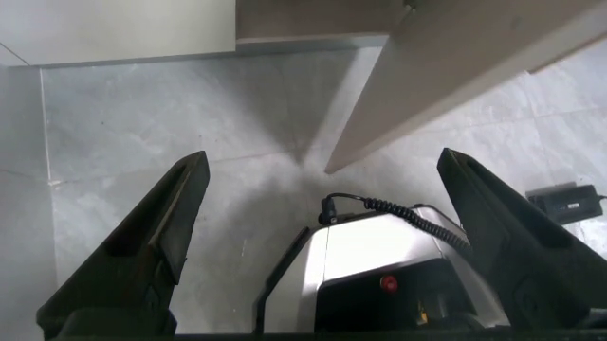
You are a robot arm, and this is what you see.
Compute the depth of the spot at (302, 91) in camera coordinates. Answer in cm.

The depth is 83.3 centimeters.

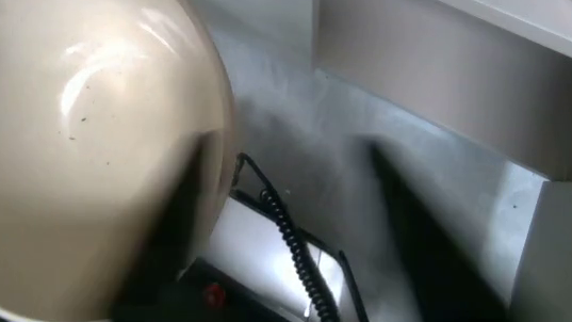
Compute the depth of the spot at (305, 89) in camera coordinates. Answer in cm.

The depth is 67.7 centimeters.

